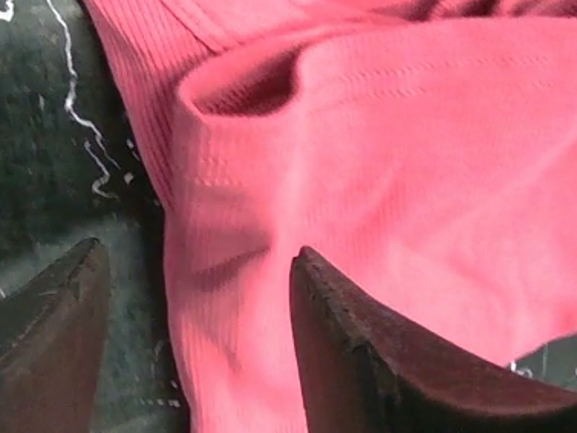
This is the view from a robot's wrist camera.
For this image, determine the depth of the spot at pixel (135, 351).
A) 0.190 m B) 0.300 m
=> A
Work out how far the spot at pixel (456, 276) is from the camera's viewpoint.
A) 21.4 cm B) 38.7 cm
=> A
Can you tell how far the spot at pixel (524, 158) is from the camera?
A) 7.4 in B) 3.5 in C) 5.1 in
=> A
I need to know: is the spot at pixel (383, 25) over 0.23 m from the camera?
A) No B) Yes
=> A
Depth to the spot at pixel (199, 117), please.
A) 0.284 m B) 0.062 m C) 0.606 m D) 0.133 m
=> D
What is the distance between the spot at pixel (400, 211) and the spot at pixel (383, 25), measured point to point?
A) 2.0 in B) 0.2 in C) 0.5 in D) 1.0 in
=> A
